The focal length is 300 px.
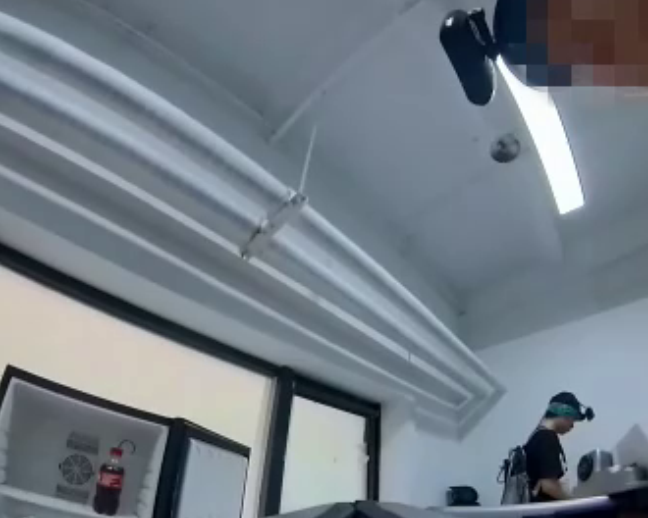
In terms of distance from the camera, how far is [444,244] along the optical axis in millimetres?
2720

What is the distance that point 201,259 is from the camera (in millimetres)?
1369

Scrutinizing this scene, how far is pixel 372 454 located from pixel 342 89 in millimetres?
2506

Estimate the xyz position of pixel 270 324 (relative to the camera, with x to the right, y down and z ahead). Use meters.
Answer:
(-0.275, 0.323, 1.459)

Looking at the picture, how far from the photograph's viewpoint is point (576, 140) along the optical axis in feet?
6.032

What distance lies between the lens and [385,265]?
237.9 cm

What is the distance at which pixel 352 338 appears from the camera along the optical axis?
1.790 meters

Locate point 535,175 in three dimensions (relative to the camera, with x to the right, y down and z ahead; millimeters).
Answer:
(1634, -755, 2110)

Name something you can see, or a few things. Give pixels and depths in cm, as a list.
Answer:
- fluorescent strip light (552, 159): 155.7 cm

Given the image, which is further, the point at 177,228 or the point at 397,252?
the point at 397,252

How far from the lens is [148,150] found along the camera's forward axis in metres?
1.013

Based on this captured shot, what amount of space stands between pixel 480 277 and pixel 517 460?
2.155 meters

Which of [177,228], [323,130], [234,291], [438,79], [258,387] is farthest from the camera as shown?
[323,130]

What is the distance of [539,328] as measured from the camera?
238.7 centimetres

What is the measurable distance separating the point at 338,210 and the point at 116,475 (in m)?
2.037

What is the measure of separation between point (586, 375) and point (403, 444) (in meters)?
1.712

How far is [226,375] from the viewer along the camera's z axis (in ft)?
4.859

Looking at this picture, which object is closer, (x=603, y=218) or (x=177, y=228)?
(x=177, y=228)
